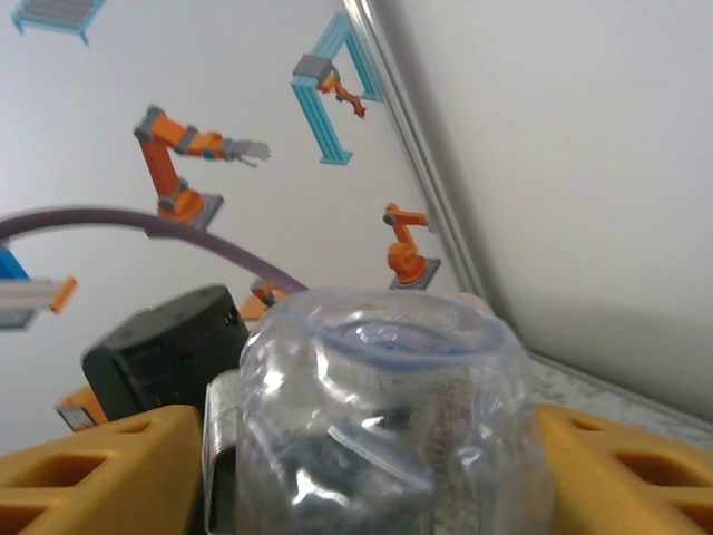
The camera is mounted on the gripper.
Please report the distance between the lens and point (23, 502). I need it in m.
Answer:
0.058 m.
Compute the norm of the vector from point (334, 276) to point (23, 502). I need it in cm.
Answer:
71.8 cm.
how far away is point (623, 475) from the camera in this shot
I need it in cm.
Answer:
6.3 cm.
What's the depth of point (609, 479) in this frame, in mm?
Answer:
62 mm.
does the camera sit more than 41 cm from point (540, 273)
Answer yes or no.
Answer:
Yes.
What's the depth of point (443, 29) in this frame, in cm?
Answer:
68.1 cm.
